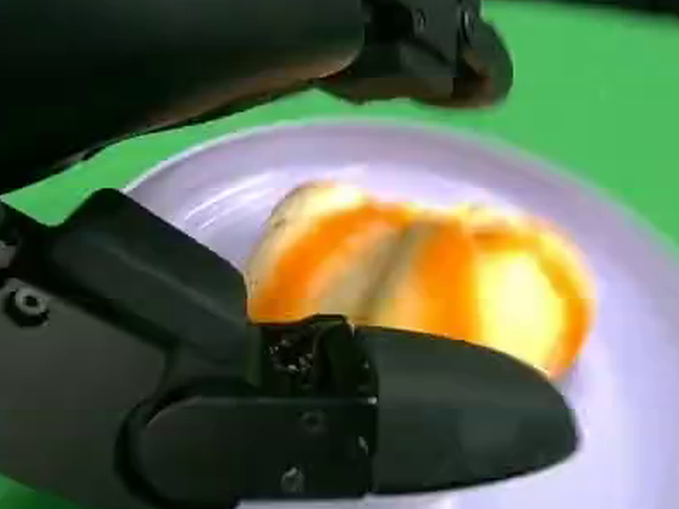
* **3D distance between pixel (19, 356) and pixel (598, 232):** 21.2 cm.
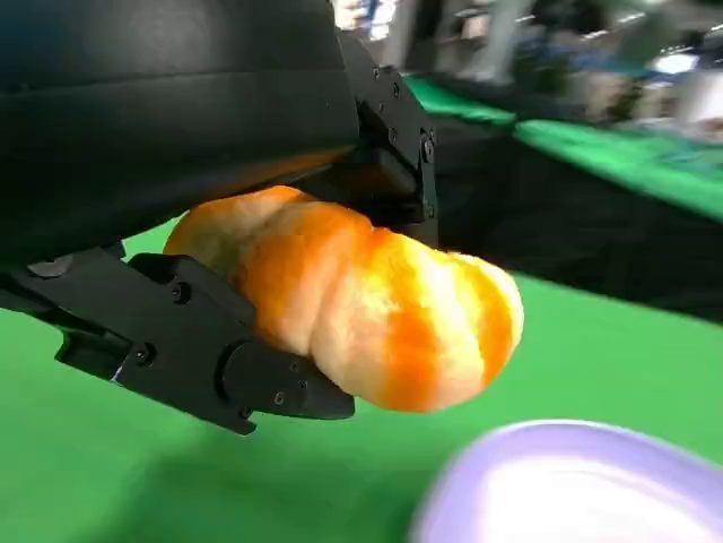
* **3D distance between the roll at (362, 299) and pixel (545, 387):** 22.3 cm.
